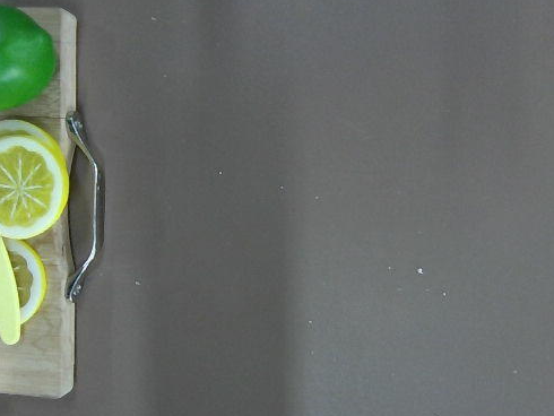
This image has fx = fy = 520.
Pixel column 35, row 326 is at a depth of 33 centimetres.
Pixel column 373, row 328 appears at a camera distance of 32 centimetres.
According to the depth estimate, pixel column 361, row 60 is 31 centimetres from the camera.
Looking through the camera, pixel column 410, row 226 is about 31 centimetres away.
